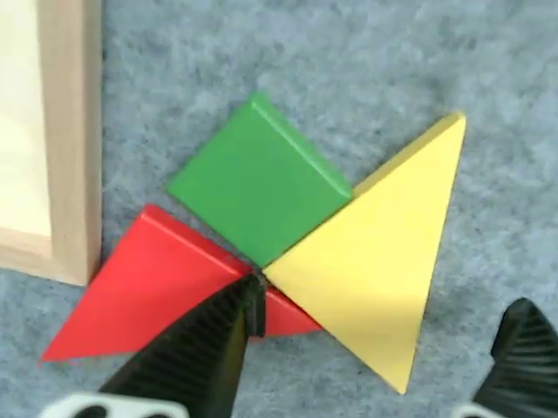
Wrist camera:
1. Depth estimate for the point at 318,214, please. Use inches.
4.0
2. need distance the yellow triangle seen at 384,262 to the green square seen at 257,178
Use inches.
1.7
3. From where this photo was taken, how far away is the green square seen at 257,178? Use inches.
3.8
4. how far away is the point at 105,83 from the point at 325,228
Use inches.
2.6
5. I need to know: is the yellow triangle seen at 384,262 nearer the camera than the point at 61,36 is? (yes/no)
No.
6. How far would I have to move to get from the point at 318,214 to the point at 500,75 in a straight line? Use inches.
2.1
